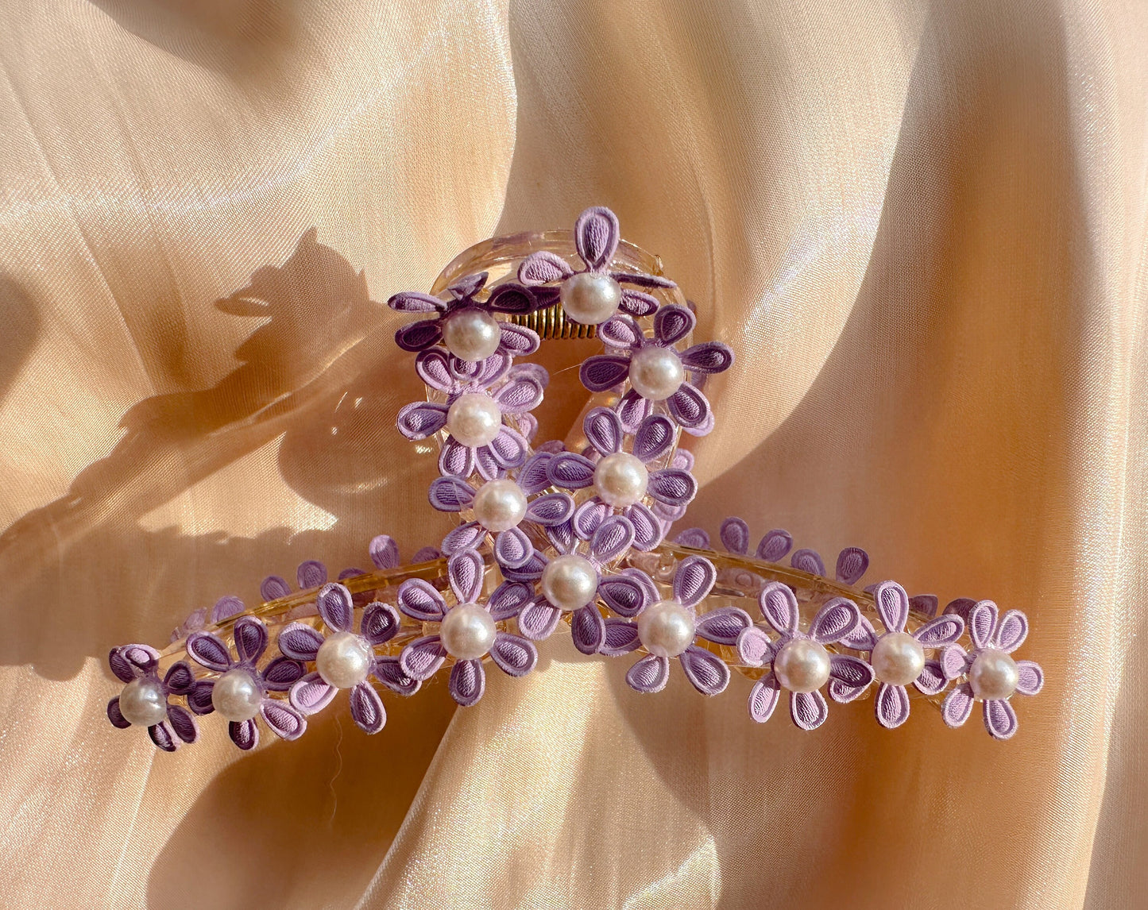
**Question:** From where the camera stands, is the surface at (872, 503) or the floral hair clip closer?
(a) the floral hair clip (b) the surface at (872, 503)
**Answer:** a

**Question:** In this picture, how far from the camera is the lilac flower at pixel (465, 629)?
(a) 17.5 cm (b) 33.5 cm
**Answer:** a

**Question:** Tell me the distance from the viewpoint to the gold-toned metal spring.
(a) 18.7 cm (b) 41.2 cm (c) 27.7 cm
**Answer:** a

